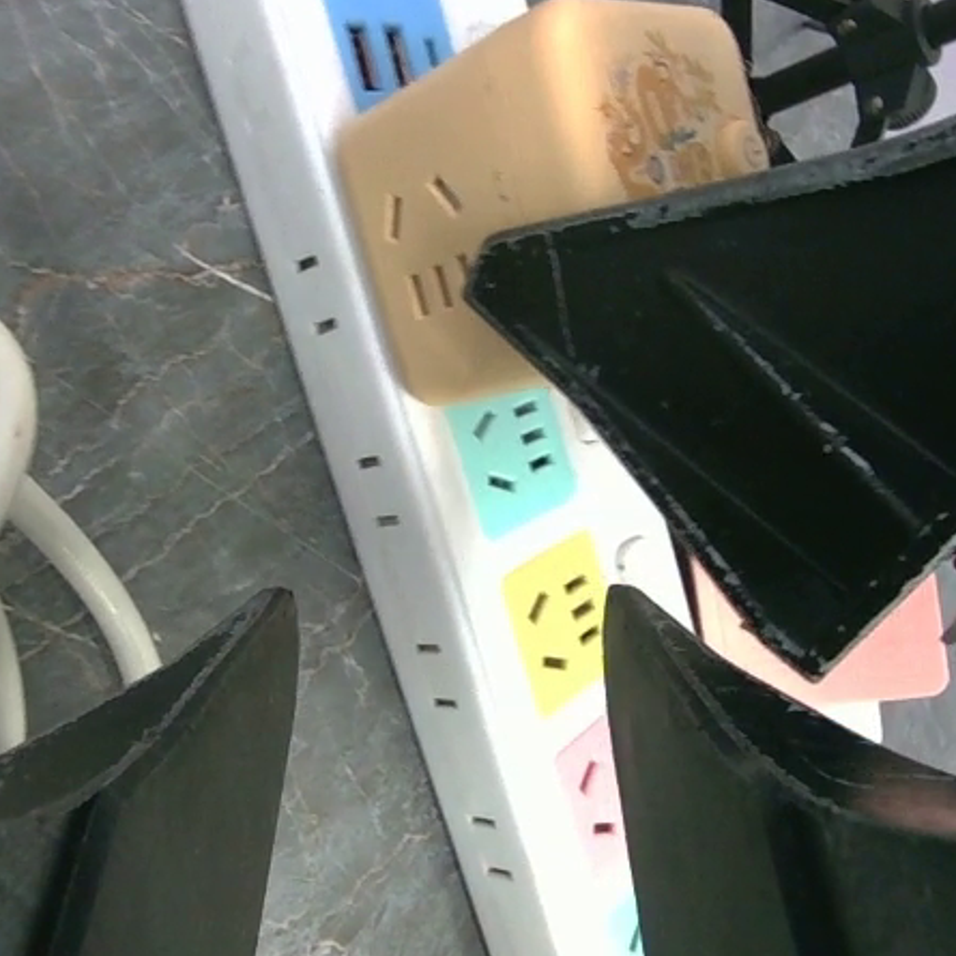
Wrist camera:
Suppose a sound pulse were emitted from the camera. Which would it hit sooner, the beige cube plug near <587, 114> or the white power strip near <555, 905>?
Answer: the beige cube plug
Does `assert z(the beige cube plug near <587, 114>) >= z(the white power strip near <555, 905>)` pass, with z the distance along the camera's optical axis?
Answer: no
